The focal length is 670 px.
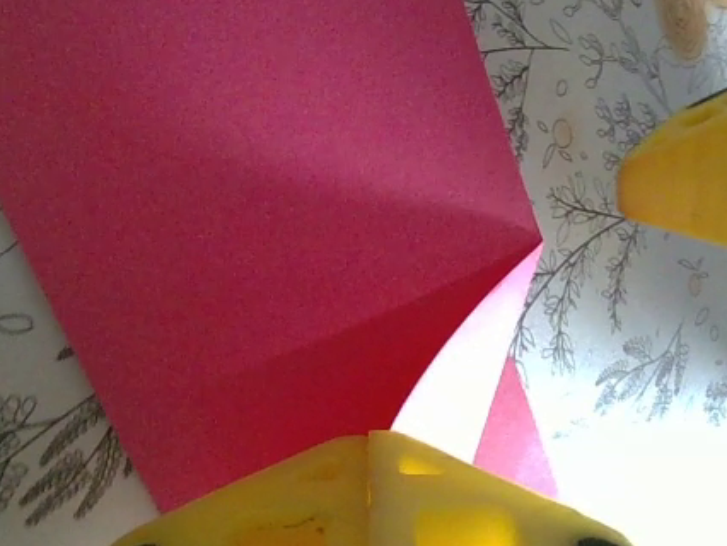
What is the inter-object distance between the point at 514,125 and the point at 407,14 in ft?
0.17

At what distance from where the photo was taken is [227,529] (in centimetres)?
7.1

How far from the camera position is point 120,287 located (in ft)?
0.37

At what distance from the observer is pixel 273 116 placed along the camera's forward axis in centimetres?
12.7

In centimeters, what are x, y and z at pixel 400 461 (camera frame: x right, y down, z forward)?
(0.5, 2.3, 8.4)

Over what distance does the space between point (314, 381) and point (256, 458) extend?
1.8cm

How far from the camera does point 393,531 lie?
6.8 centimetres

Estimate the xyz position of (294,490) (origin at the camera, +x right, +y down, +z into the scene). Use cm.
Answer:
(-0.8, 2.4, 7.6)

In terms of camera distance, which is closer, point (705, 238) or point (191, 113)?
point (191, 113)

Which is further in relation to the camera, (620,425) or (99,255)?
(620,425)

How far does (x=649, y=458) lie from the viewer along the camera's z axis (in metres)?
0.22

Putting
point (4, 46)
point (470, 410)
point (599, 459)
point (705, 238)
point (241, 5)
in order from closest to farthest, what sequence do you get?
point (4, 46) < point (241, 5) < point (470, 410) < point (705, 238) < point (599, 459)

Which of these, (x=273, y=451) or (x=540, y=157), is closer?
(x=273, y=451)

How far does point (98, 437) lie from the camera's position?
0.11 metres

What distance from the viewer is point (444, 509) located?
0.07 meters

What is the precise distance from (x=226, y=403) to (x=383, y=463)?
0.05 meters

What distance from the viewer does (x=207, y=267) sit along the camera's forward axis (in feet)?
0.40

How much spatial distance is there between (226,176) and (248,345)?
0.104ft

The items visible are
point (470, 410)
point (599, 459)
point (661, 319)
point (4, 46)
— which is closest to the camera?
point (4, 46)

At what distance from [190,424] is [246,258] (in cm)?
3.1

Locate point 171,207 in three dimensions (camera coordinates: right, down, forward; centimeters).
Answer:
(-3.4, -1.2, 11.7)

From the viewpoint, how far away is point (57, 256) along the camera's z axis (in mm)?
107

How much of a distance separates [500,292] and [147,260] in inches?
2.99
